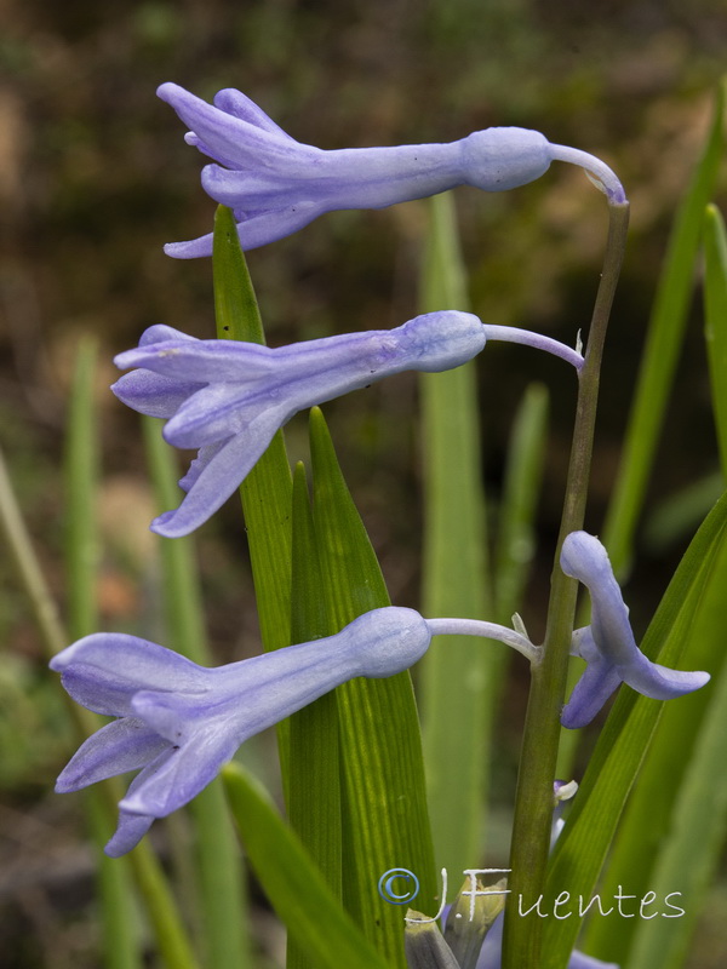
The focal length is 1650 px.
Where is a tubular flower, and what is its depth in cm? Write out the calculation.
Pixel: (345, 175)
Endpoints: (204, 171), (611, 171)
Size in the image = 611 - 204 = 407 px
Actual size ≈ 2.5 cm
Depth = focal length * actual size / size in the image = 1650 * 2.5 / 407 = 10.1 cm
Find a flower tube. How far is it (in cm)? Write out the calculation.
Pixel: (217, 704)
Endpoints: (61, 773), (519, 635)
Size in the image = sqrt((519 - 61)^2 + (773 - 635)^2) = 478 px
Actual size ≈ 2.8 cm
Depth = focal length * actual size / size in the image = 1650 * 2.8 / 478 = 9.7 cm
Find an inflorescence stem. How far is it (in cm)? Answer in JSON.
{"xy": [485, 634], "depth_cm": 10.1}
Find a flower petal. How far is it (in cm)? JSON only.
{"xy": [202, 360], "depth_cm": 9.6}
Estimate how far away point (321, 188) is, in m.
0.101
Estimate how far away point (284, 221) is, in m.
0.103
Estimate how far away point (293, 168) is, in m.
0.100
